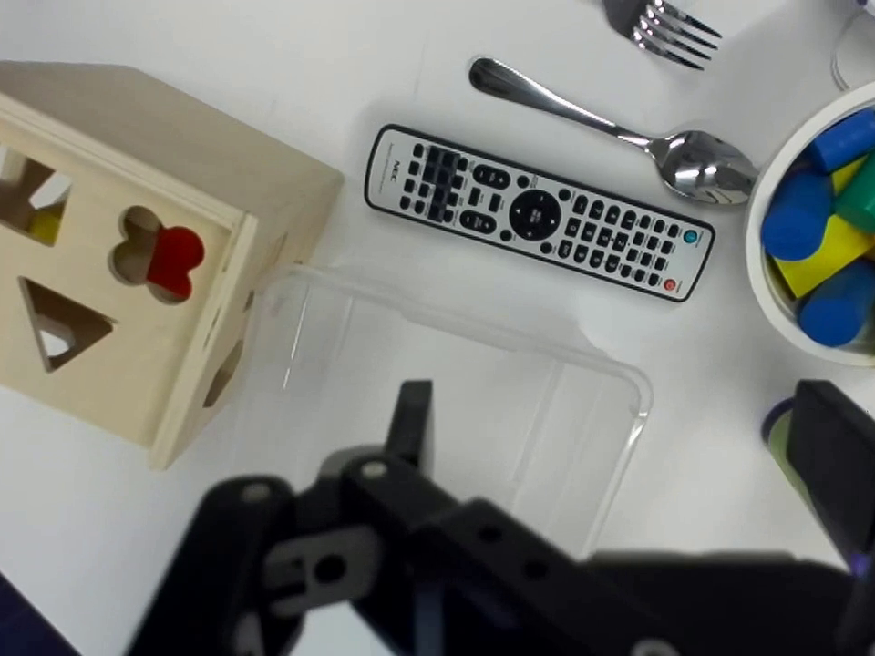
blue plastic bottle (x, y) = not in view
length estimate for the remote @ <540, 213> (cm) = 20.4
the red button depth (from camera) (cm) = 39.9
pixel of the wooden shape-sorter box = <78, 256>
